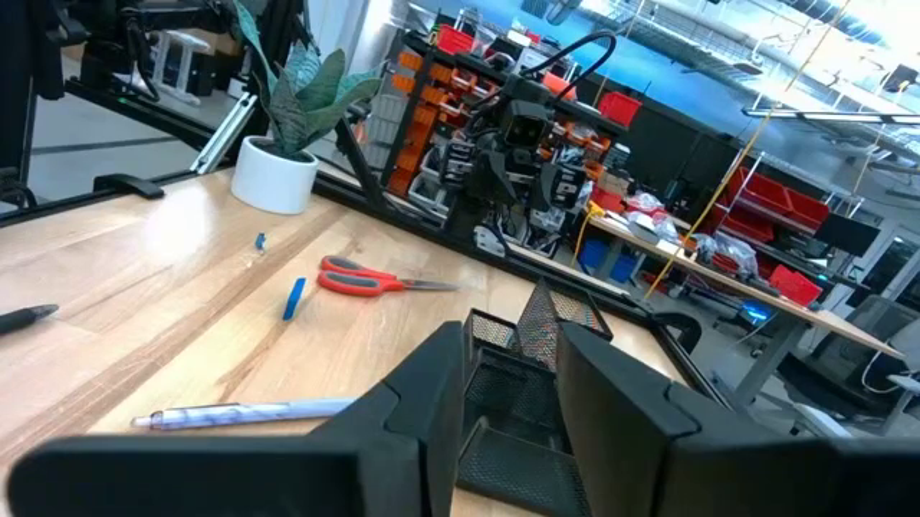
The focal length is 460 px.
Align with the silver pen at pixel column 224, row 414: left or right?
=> Left.
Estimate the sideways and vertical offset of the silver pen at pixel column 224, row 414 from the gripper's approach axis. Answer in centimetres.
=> 15.3 cm left and 12.7 cm down.
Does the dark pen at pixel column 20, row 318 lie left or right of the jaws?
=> Left.
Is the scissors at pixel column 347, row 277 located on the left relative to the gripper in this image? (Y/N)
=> Y.
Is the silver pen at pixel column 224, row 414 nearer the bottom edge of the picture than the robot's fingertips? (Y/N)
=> Y.
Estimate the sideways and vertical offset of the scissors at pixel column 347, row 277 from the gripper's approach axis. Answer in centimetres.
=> 13.5 cm left and 13.6 cm down.
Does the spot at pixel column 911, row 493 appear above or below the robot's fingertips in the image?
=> Below.
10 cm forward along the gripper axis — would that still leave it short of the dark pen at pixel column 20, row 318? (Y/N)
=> Y.
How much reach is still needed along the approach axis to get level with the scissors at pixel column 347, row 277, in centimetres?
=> 36.2 cm.
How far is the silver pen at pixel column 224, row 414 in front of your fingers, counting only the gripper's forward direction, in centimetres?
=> 12.9 cm.
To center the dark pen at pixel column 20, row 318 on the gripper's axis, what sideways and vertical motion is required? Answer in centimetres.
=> 27.9 cm left and 7.5 cm down.
